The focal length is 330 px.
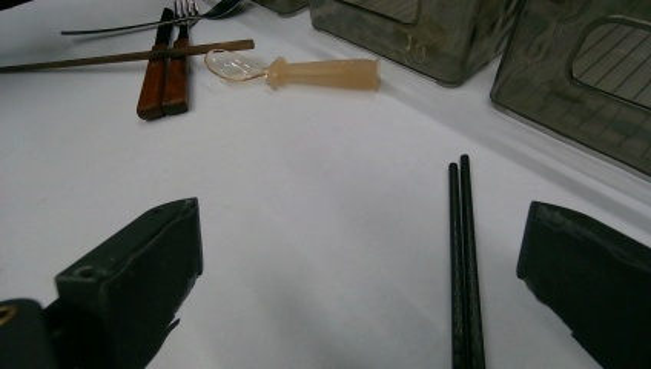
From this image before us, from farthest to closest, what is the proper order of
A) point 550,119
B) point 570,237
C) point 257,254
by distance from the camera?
1. point 550,119
2. point 257,254
3. point 570,237

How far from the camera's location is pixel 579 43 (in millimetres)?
148

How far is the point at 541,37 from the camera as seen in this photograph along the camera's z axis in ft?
0.520

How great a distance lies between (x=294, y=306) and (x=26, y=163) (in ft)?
0.684

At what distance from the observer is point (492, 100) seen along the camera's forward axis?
0.200 m

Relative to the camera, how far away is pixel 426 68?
0.727 ft

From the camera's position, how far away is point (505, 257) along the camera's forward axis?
5.47 inches

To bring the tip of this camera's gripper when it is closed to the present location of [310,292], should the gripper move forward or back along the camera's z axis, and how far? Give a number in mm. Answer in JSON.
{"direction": "forward", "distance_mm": 26}

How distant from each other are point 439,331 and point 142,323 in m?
0.102

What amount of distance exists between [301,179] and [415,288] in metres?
0.080

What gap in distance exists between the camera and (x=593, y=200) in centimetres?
15.2

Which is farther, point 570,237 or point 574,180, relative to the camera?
point 574,180

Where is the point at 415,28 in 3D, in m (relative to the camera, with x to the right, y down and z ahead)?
(0.057, -0.099, 0.211)

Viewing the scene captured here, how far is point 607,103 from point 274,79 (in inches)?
7.41

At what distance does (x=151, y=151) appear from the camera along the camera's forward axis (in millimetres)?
209

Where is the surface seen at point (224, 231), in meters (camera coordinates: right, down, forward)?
(-0.049, 0.023, 0.163)

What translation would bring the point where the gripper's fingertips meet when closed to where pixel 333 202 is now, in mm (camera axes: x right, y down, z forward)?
(-4, 2, 55)

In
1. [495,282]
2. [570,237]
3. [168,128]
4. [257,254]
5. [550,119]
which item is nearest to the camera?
[570,237]

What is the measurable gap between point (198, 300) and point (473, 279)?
0.114 metres

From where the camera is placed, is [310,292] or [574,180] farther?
[574,180]

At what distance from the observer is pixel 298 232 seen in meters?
0.158

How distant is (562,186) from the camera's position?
158mm

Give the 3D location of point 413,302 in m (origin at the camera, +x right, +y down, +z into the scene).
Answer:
(0.035, 0.046, 0.131)

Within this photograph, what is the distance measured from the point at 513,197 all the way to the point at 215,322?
0.474ft

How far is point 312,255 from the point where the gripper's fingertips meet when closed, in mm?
47

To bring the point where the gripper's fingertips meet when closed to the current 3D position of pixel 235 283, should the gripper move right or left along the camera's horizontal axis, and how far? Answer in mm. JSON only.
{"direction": "left", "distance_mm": 48}
